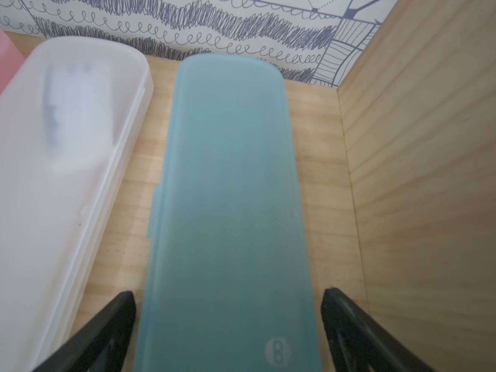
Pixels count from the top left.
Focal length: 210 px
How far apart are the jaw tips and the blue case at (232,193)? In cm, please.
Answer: about 4.8 centimeters
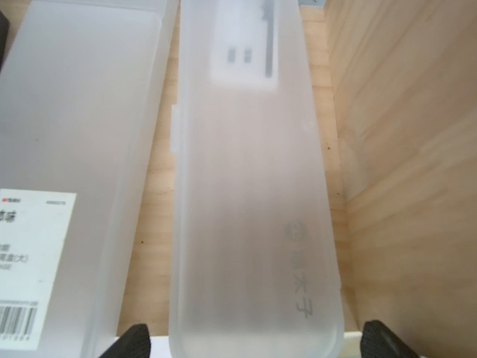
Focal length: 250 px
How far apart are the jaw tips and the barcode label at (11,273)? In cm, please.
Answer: about 9.7 centimeters
